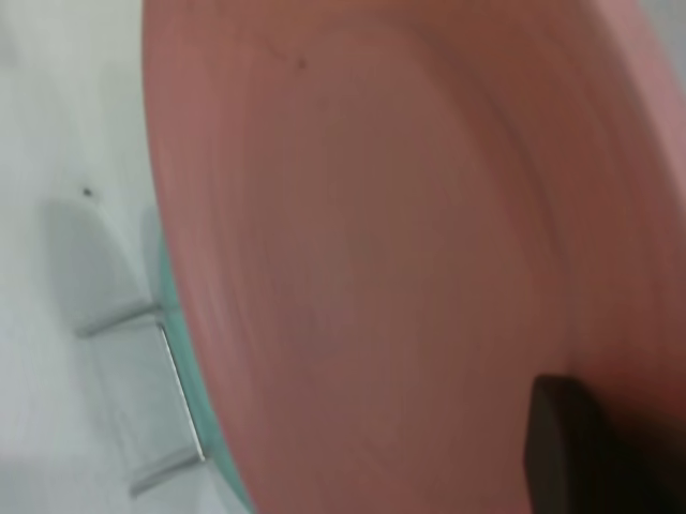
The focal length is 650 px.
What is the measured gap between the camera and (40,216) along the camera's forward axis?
34.6 centimetres

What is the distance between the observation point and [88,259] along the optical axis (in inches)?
13.92

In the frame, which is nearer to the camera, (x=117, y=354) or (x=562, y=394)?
(x=562, y=394)

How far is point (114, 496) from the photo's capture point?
33.1 centimetres

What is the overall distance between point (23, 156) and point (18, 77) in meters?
0.046

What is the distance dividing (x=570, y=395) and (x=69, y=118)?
1.096ft

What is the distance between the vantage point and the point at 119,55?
1.294ft

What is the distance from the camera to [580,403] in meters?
0.112

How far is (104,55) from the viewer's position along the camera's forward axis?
0.389 metres

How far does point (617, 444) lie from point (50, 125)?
345mm

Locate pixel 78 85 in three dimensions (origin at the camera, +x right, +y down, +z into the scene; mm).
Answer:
(-148, -102, 377)

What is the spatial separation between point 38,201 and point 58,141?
3.7 centimetres

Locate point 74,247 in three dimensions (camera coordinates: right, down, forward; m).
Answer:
(-0.141, -0.008, 0.351)

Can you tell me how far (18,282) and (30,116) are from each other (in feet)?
0.306

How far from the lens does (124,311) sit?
0.356 m

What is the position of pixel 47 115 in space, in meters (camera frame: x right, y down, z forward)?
(-0.159, -0.081, 0.362)

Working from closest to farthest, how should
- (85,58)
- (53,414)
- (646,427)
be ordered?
1. (646,427)
2. (53,414)
3. (85,58)

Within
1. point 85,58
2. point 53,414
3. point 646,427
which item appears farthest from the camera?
point 85,58

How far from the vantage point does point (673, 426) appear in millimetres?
100

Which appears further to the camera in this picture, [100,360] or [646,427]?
[100,360]

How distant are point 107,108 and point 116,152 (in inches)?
1.08

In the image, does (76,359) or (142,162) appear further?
(142,162)

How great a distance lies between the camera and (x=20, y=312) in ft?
1.080
